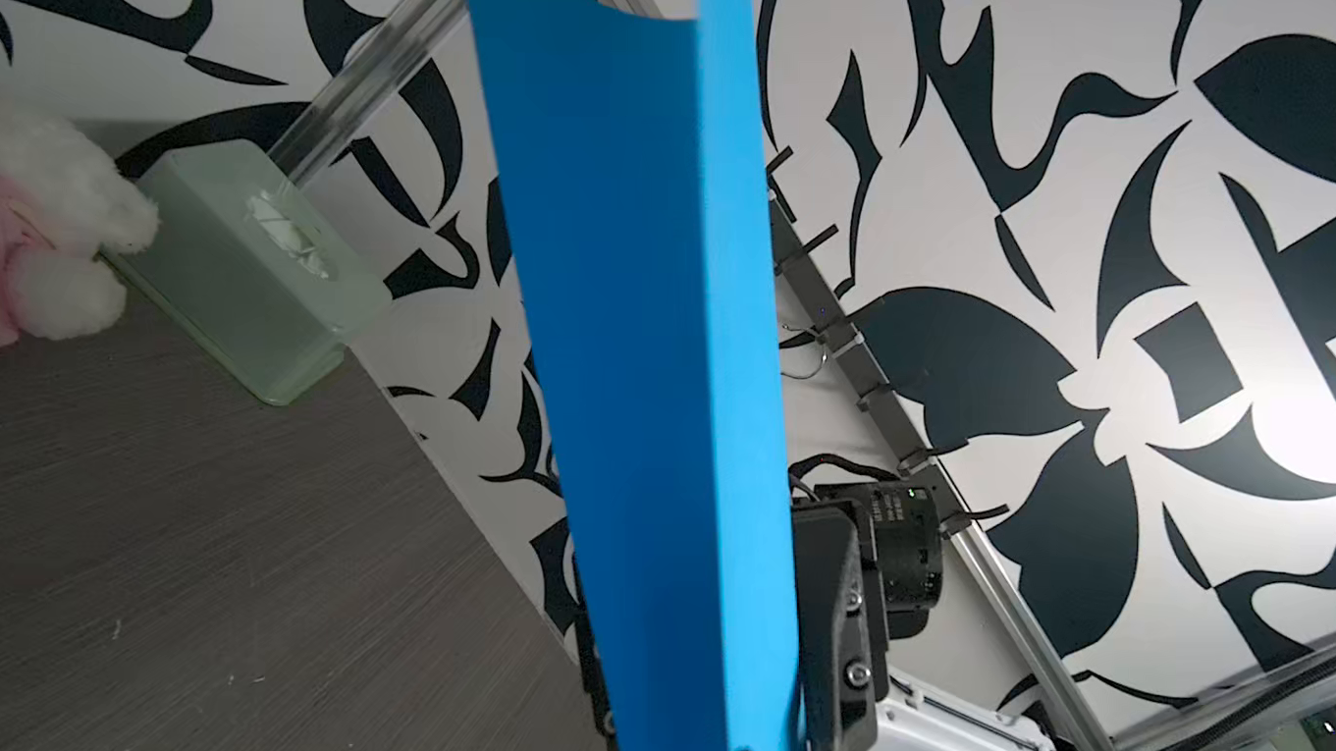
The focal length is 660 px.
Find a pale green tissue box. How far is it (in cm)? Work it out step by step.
Location: (249, 271)
Endpoints: (187, 329), (306, 198)
Size in the image = √((306 − 187)² + (329 − 198)²) = 177 px
Physical size ≈ 15.2 cm
Depth = focal length × physical size / size in the image = 660 × 15.2 / 177 = 56.7 cm
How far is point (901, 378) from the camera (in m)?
0.69
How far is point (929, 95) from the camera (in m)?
0.63
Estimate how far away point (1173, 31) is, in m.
0.58
